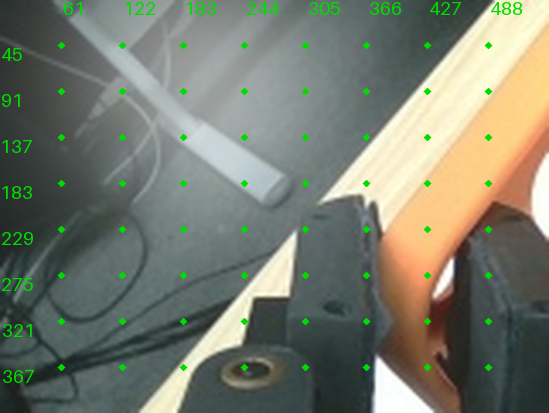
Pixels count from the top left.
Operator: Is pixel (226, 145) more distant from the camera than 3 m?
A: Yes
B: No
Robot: B
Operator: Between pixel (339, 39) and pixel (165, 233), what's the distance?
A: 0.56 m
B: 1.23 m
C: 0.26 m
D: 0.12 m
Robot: A
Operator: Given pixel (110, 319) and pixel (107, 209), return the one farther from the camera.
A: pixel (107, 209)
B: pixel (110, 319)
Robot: A
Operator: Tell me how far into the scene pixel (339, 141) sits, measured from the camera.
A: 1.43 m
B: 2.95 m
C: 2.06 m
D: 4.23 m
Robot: A
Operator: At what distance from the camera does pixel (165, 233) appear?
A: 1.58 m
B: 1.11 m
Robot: A
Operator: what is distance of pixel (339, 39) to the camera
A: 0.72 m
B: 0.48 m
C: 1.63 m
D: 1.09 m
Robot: C
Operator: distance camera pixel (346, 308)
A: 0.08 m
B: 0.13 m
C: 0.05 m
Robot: A
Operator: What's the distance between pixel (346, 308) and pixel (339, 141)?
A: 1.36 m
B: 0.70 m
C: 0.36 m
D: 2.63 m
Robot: A
